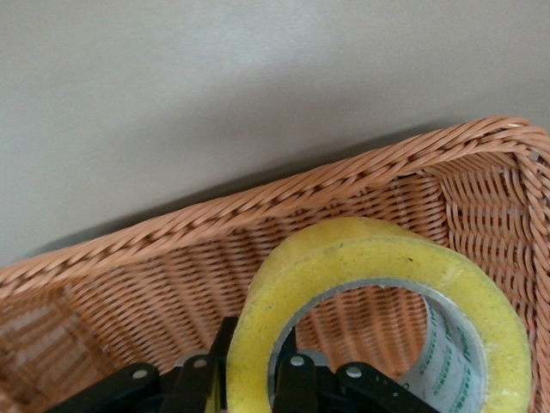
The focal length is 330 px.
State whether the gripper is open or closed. The gripper looks at least partly open, with its black fingers apart and the wall of the tape roll between them.
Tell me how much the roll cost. Can't tell from the photo.
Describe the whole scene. A brown woven basket sits on or against a plain grey surface, seen at an angle. A roll of yellow tape is in front of the basket's interior, with black gripper parts at the bottom of the view. The inside of the roll's core is pale with green printing.
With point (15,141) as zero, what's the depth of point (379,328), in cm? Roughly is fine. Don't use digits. five centimetres
